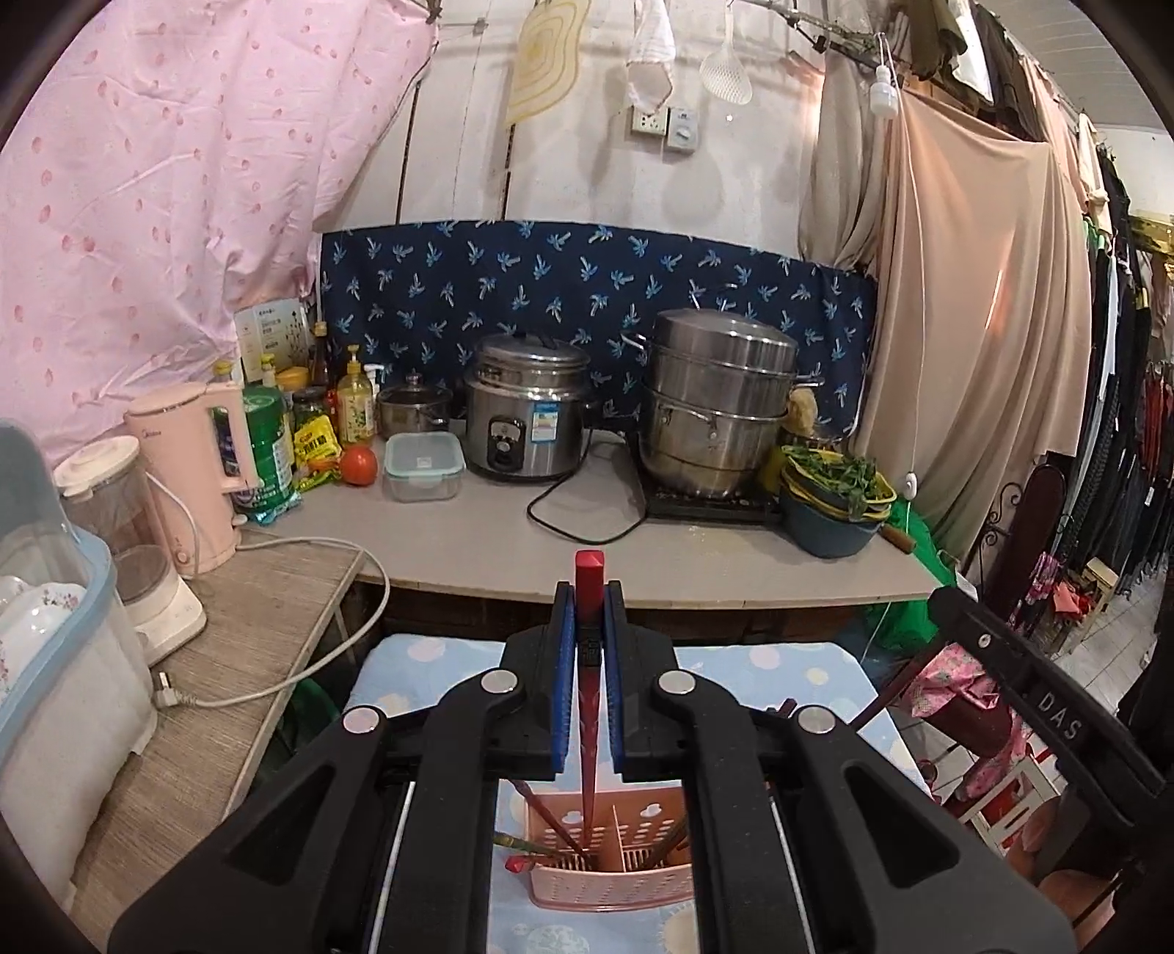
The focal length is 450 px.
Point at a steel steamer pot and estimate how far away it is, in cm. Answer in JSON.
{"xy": [719, 379], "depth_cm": 72.2}
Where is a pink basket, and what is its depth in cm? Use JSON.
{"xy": [633, 820], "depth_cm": 27.2}
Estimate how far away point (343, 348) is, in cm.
102.6
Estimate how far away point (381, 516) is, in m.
0.71
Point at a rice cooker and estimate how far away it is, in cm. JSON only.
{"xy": [527, 385], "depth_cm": 80.7}
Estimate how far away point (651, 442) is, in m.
0.85
